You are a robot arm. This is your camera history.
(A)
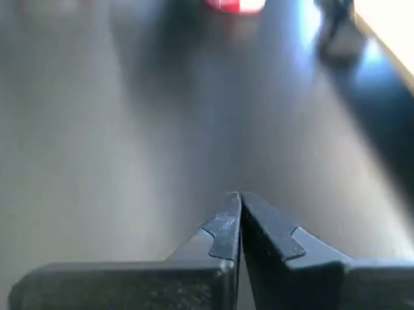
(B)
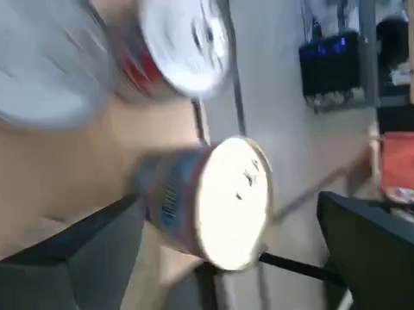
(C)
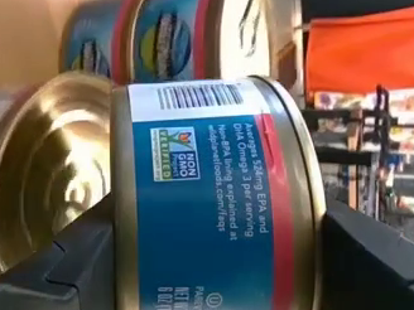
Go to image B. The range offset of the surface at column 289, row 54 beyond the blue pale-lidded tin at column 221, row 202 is 2.273 m.
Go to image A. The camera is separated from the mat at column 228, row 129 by 0.224 m.
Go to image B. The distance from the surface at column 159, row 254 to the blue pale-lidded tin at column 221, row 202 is 0.081 m.
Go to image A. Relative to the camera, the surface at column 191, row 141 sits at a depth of 0.211 m.
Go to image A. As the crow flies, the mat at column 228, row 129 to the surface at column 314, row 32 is 0.202 m.
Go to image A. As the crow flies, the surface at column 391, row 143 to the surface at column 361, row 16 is 0.135 m.
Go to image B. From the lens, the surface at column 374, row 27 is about 2.383 m away.
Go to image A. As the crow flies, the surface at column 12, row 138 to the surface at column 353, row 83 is 0.305 m.
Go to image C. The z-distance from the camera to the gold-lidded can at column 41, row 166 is 0.126 m.
